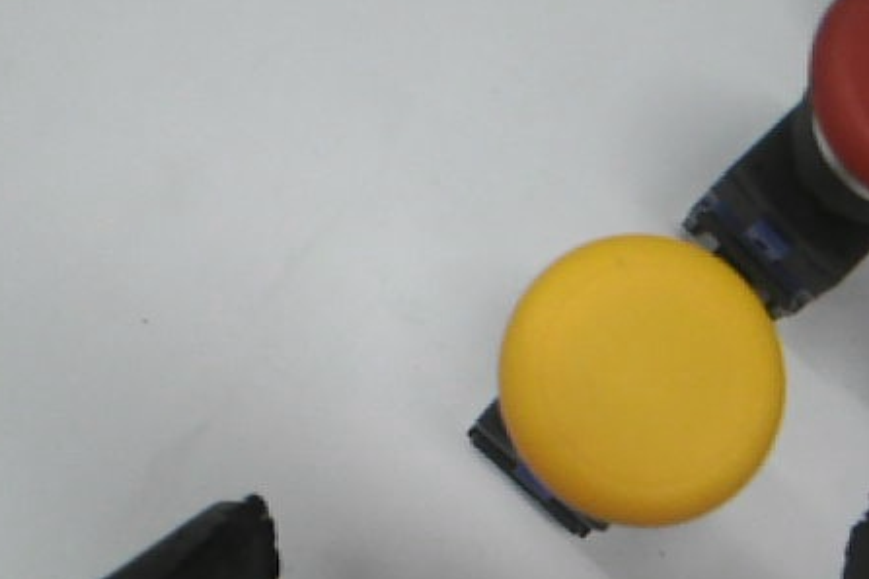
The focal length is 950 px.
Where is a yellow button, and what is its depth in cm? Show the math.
Position in the image: (640, 357)
Opposite edges: (642, 236), (642, 525)
Span in the image = 525 - 236 = 289 px
Physical span ~ 3.8 cm
Distance = focal length * physical span / span in the image = 950 * 3.8 / 289 = 12.5 cm
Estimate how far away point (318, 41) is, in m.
0.206
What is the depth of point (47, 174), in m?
0.195
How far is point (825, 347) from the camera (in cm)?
20.7
